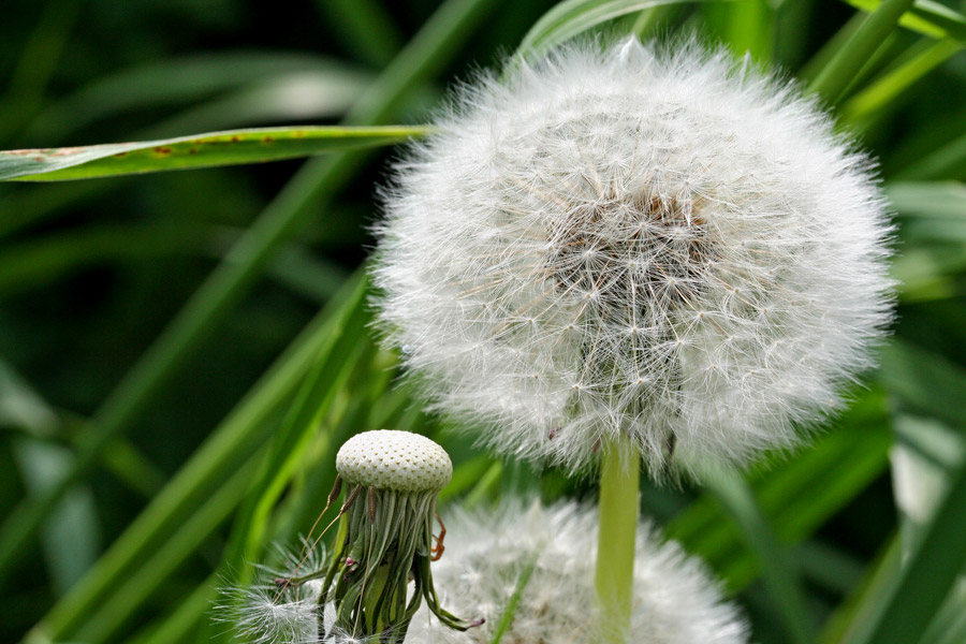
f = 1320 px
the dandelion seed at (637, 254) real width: 5 cm
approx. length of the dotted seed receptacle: 1 cm
